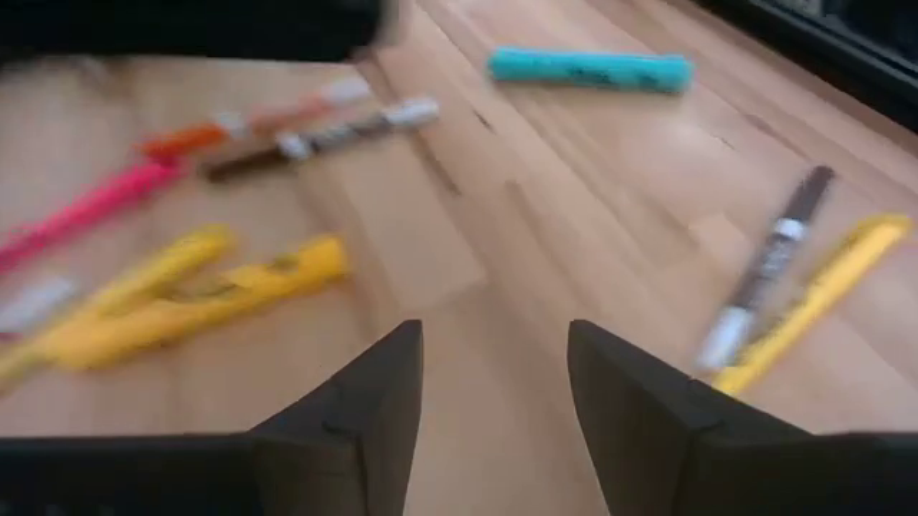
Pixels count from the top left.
Suppose the picture is drawn on a screen starting at its top row. Which shows up first, the orange-yellow marker seen at (x=231, y=126) or the yellow marker seen at (x=141, y=313)?
The orange-yellow marker
A shout from the camera bounces off each object. Which of the orange-yellow marker seen at (x=231, y=126) or the yellow marker seen at (x=141, y=313) sends its echo back quicker?
The yellow marker
